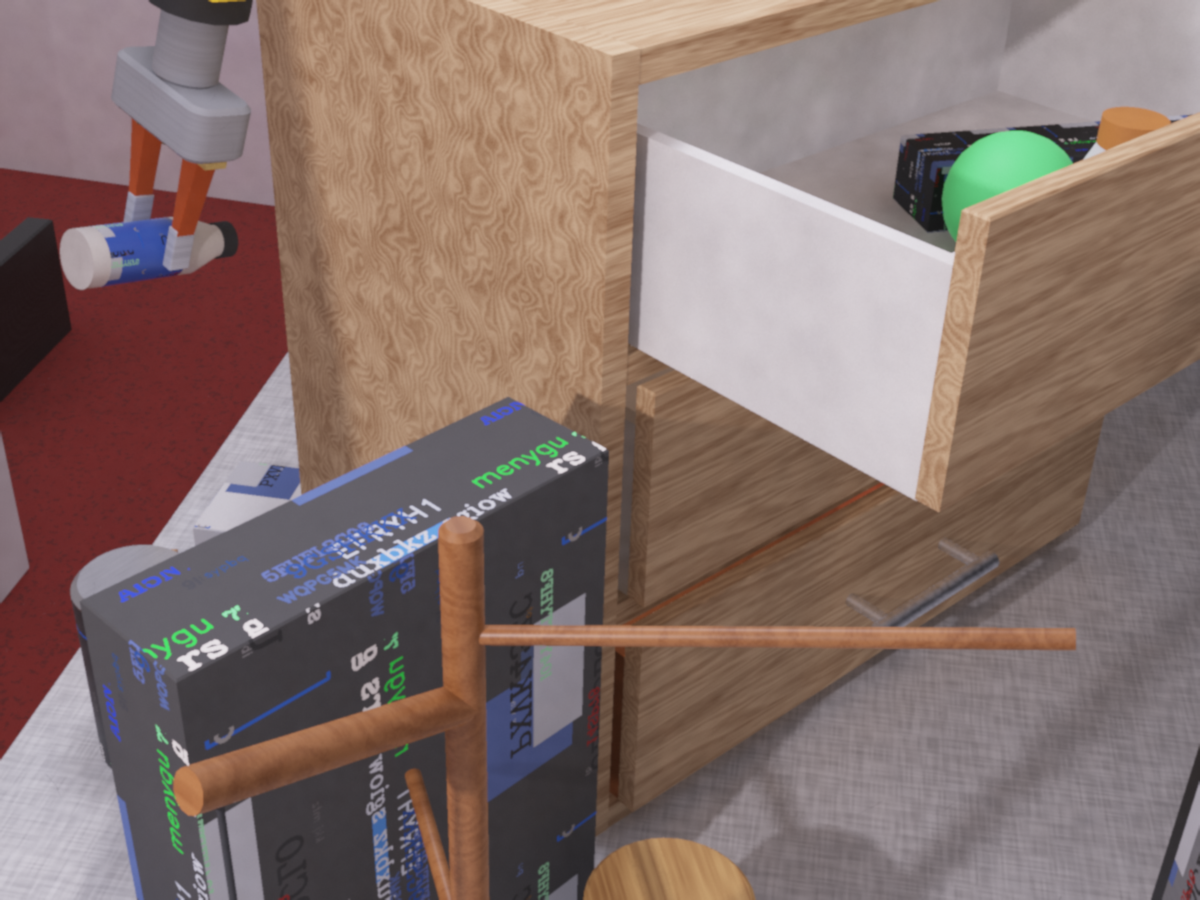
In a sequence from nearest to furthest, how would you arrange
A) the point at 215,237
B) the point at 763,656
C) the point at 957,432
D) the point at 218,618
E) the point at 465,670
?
1. the point at 465,670
2. the point at 218,618
3. the point at 957,432
4. the point at 763,656
5. the point at 215,237

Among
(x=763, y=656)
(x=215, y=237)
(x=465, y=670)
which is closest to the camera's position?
(x=465, y=670)

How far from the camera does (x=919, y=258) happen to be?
1.843ft

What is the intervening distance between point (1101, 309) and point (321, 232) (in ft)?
1.365

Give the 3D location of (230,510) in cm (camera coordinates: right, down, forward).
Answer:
(-25.0, 4.1, 105.0)

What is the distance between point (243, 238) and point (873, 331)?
3.136m

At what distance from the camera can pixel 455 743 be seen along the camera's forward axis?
45.5 cm

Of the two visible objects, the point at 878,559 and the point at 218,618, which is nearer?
the point at 218,618

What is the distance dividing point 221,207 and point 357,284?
3.018m

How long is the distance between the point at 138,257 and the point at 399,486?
69.2 centimetres

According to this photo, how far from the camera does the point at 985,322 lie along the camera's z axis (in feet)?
1.828

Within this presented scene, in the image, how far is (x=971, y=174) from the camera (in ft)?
2.448

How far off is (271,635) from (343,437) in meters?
0.387

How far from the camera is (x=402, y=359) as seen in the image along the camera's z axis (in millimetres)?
816

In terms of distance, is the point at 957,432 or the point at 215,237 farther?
the point at 215,237

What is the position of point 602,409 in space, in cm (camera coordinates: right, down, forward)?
(0.1, -1.8, 69.9)

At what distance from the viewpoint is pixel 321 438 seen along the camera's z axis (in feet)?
3.016

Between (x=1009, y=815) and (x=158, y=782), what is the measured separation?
0.514m

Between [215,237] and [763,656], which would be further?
[215,237]

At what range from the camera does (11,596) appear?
2.425 meters

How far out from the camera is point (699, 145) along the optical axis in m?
0.831

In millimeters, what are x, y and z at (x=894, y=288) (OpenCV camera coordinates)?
(109, -60, 576)

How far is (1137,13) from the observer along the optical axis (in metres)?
0.914
